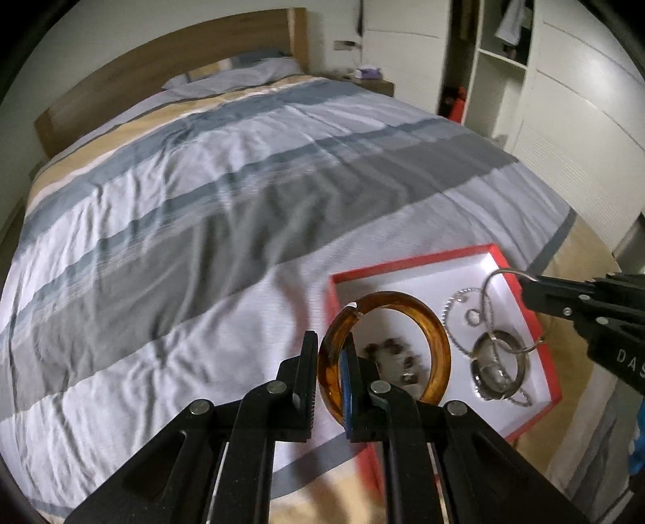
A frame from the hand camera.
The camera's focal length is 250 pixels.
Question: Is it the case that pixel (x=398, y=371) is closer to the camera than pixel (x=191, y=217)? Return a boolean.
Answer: true

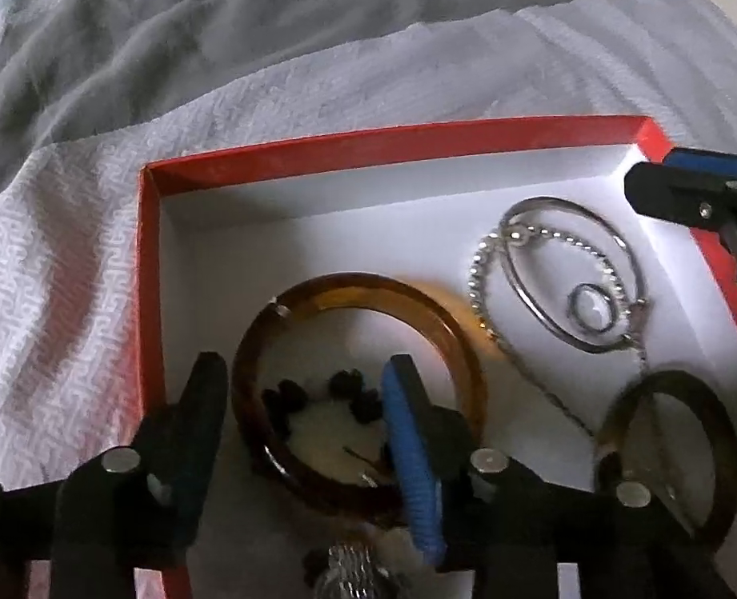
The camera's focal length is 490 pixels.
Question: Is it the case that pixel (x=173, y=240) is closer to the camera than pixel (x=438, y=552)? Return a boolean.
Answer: false

